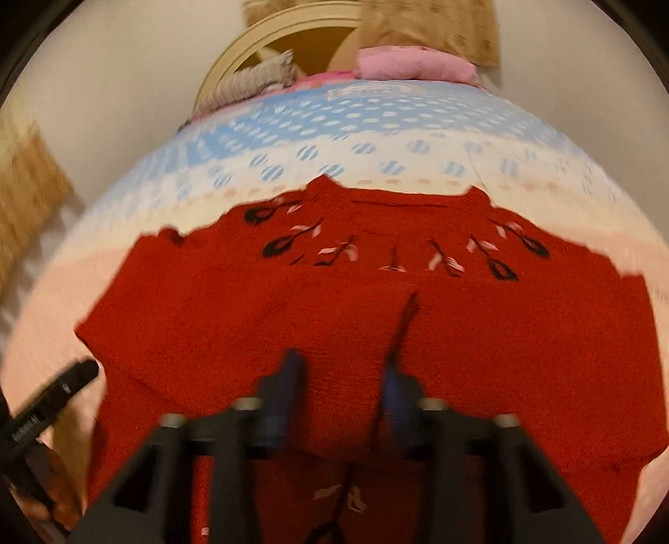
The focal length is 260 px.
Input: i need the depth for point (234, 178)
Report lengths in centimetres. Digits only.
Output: 28
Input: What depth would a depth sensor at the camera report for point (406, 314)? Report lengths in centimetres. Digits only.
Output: 12
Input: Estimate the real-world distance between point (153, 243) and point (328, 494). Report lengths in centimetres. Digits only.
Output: 24
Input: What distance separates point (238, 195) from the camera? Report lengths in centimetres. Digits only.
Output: 26
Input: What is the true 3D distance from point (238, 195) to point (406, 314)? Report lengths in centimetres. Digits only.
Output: 23
